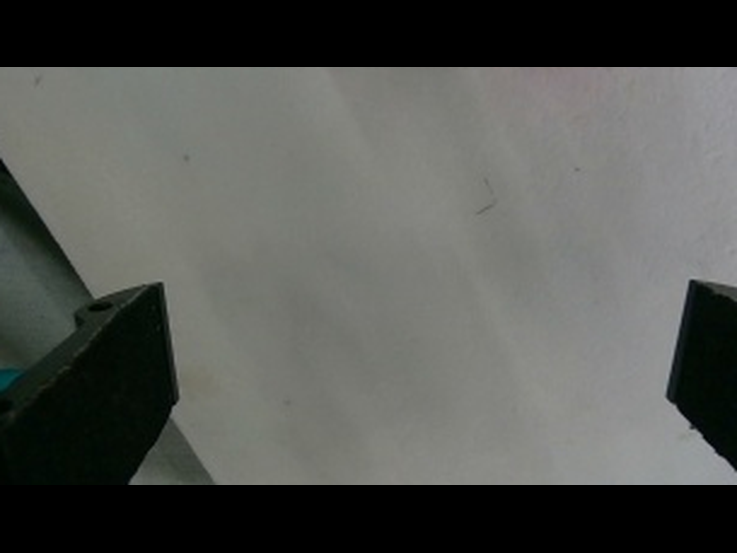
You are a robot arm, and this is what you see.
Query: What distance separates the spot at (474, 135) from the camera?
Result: 122 millimetres.
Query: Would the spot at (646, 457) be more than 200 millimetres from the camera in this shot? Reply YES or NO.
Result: NO.
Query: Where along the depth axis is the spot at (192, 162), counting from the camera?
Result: 125 millimetres.
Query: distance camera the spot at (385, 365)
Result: 136 millimetres.
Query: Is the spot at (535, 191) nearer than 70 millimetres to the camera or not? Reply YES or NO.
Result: NO.
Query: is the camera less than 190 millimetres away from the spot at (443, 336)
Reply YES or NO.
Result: YES.
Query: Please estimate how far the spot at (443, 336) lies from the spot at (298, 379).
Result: 39 millimetres.
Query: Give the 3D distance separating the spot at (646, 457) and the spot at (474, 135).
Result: 98 millimetres.
